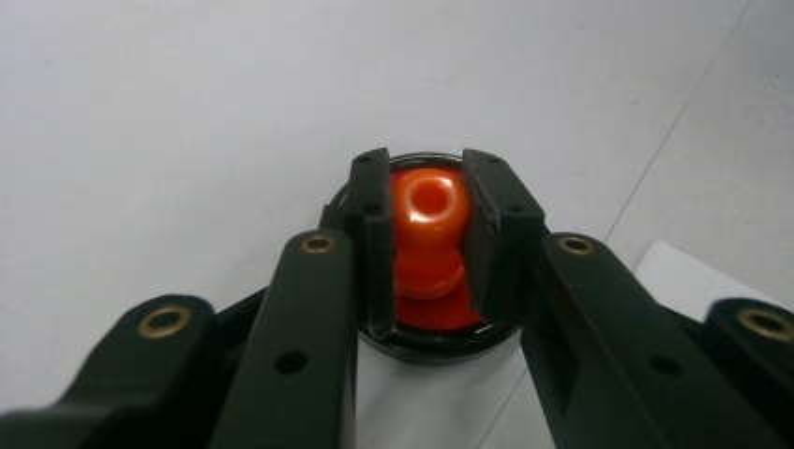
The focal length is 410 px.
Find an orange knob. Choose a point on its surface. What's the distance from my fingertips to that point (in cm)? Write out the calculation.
Where the fingertips would meet: at (414, 207), depth ≈ 10.8 cm
Orange knob: at (427, 191), depth ≈ 9.9 cm
Forward = object depth - fingertip depth = 9.9 - 10.8 = -0.9 cm
Right of the fingertips ≈ 0.3 cm
Down from the fingertips ≈ -0.3 cm
Total distance = √(forward² + right² + down²) = √((-0.9)² + 0.3² + (-0.3)²) = 1.0 cm
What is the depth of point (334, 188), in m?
0.146
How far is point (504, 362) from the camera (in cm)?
11.6
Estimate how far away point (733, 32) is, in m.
0.204
